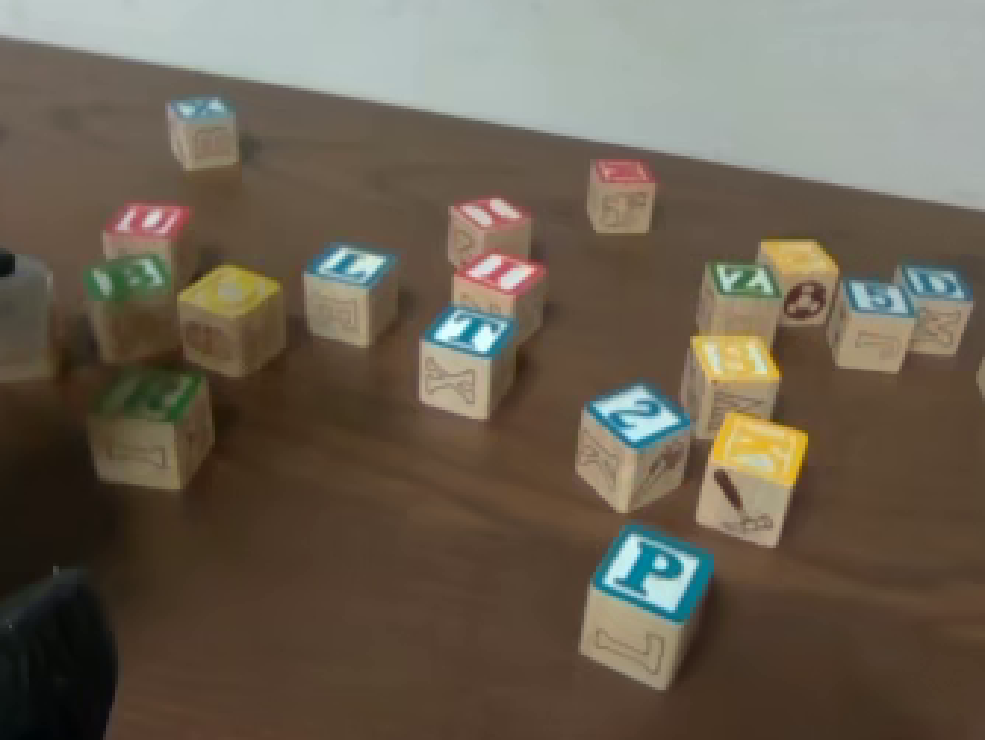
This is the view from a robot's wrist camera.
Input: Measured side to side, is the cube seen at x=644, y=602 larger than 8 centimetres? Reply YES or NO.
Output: NO
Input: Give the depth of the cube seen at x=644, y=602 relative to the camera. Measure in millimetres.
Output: ~270 millimetres
